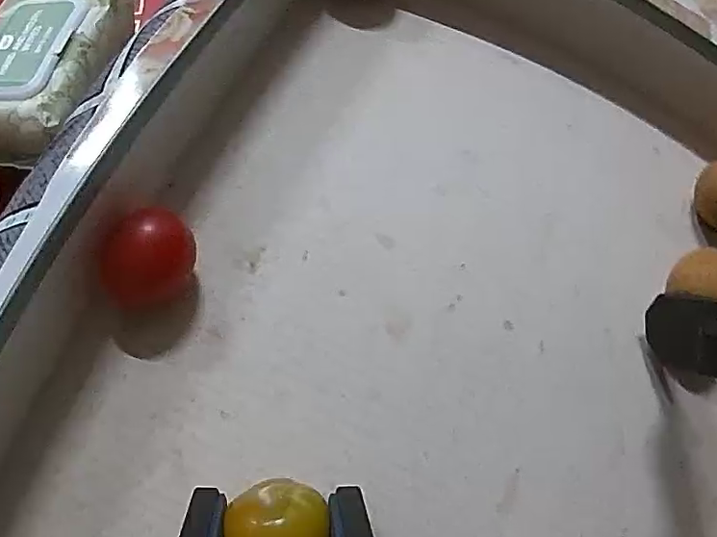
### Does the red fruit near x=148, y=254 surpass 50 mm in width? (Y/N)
N

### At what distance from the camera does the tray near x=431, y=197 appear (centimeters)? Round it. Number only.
15

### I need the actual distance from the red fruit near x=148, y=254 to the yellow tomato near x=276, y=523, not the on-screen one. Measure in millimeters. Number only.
64

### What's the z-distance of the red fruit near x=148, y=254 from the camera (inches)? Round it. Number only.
5

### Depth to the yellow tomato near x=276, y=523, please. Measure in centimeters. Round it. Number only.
11

